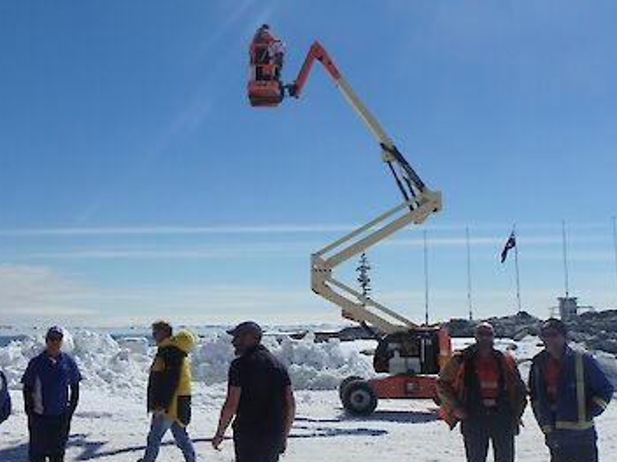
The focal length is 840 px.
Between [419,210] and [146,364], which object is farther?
[146,364]

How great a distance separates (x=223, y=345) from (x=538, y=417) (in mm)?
17227

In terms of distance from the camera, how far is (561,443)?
23.1 ft

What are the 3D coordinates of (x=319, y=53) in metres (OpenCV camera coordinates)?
(0.22, -3.51, 16.63)

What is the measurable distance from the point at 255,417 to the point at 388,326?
1094 cm

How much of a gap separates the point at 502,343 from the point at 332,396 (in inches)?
404

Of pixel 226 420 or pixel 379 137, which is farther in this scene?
pixel 379 137

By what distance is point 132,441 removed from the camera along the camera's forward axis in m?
12.3

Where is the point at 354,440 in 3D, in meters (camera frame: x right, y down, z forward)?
(0.69, 3.14, 12.75)

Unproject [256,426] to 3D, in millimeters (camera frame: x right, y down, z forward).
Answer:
(-382, 1435, 6209)

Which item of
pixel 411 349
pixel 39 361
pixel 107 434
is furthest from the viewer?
pixel 411 349

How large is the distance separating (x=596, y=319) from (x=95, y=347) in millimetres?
31637

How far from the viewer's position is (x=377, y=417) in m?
15.9

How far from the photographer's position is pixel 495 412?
288 inches

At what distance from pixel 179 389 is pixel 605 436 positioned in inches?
303

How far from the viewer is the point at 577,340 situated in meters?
34.3

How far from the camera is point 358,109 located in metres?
16.8

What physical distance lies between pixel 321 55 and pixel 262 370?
37.0 feet

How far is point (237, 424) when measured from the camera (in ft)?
20.5

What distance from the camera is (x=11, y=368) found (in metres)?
19.6

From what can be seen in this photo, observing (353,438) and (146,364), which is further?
(146,364)

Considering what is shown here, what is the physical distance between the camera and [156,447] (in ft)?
29.0

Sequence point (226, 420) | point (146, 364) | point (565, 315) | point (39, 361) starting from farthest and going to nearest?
point (565, 315) > point (146, 364) > point (39, 361) > point (226, 420)
